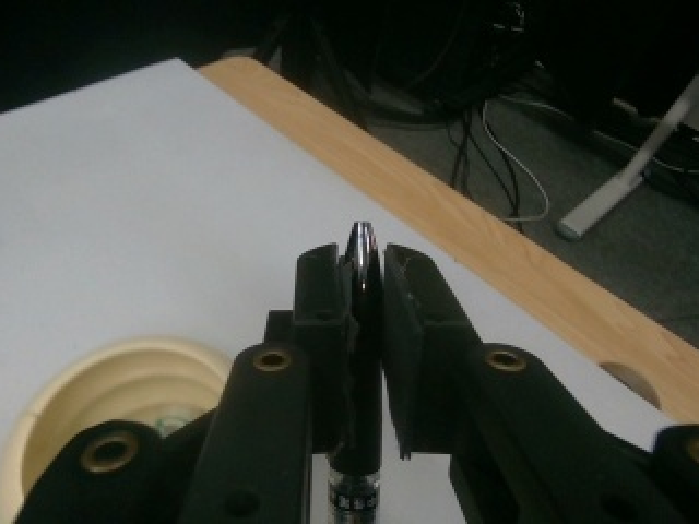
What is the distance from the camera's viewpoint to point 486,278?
41.5cm

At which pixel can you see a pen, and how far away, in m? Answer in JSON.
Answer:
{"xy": [361, 328], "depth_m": 0.100}

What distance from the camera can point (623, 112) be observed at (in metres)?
1.801

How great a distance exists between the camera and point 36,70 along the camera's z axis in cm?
81.5

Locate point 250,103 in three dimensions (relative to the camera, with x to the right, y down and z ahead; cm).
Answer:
(-11.4, -18.0, 53.2)

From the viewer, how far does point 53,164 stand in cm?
39.6

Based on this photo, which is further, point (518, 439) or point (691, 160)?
point (691, 160)

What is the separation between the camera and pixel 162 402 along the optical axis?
0.785 ft

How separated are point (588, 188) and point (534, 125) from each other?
0.342m

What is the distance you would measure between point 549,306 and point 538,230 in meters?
1.056

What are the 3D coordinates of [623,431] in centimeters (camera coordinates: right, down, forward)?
(17.7, 11.0, 32.0)

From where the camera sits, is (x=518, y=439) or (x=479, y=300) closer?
(x=518, y=439)

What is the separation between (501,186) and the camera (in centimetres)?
149.8

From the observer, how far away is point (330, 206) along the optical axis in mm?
415

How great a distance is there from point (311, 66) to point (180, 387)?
146.4 cm

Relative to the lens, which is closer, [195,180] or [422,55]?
[195,180]

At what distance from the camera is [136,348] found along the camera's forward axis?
198mm

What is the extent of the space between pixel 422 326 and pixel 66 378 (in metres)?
0.171
